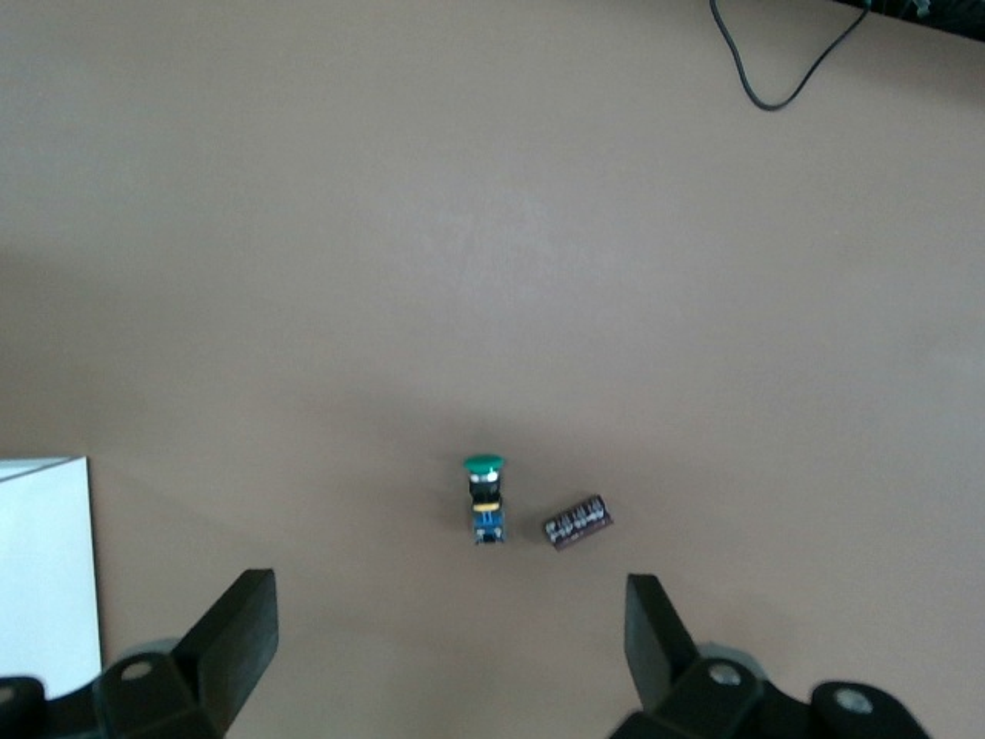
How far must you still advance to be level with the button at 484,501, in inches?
about 14.7 inches

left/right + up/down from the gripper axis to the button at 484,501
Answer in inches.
right 0.1 inches; down 4.0 inches

